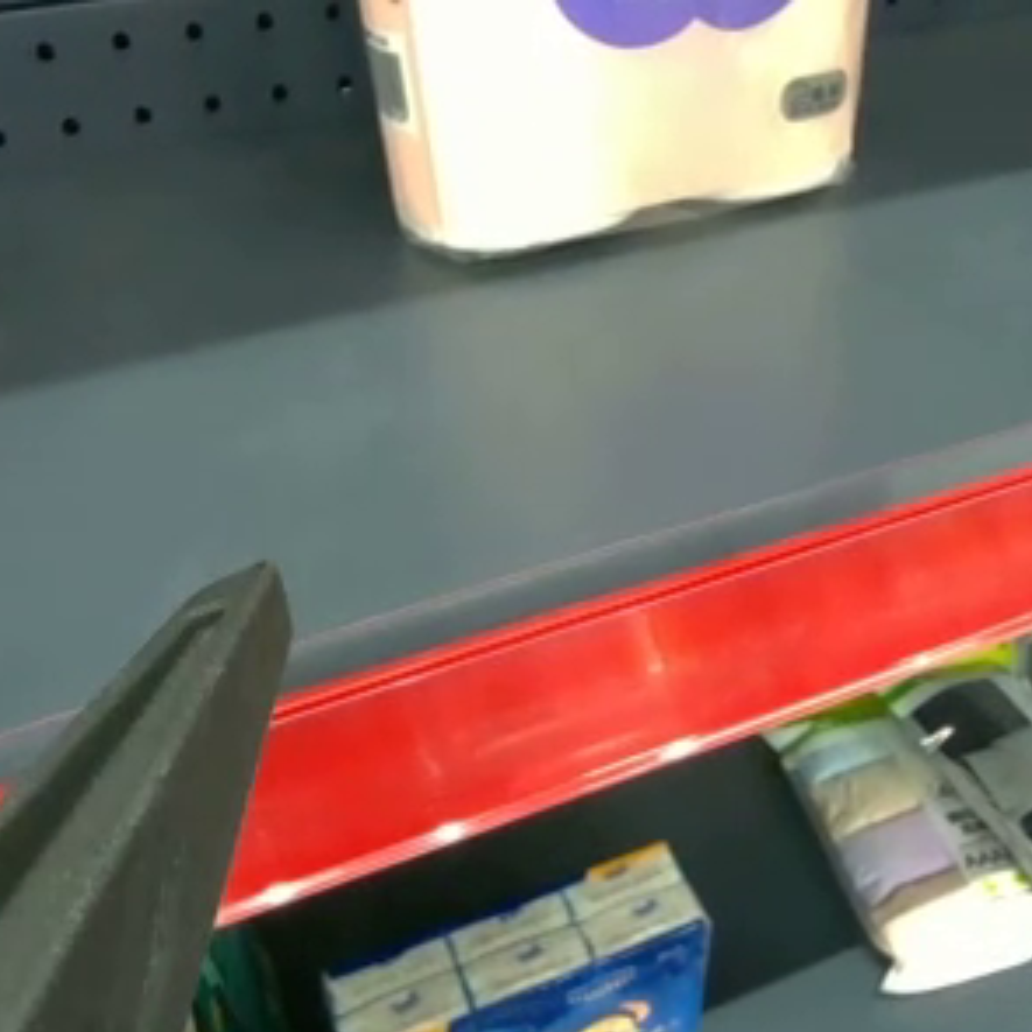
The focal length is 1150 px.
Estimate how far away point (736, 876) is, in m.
0.668
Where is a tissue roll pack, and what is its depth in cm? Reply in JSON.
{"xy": [582, 110], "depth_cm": 33.0}
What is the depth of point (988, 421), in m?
0.280
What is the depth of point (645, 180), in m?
0.350
